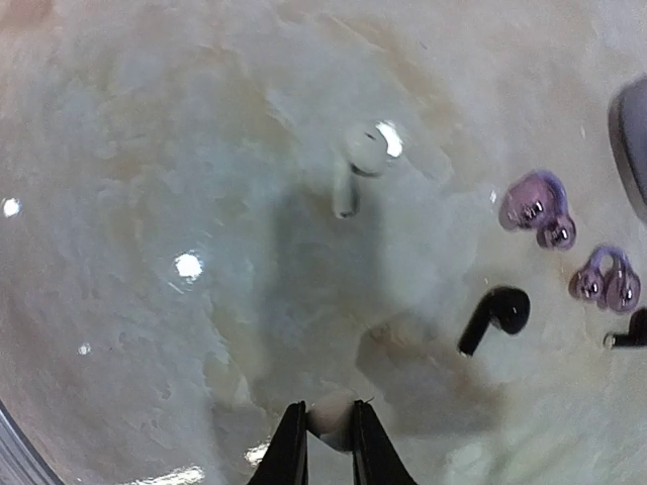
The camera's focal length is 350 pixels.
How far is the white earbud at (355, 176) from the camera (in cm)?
11.9
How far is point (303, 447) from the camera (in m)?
0.077
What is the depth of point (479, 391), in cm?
12.1
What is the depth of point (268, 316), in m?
0.124
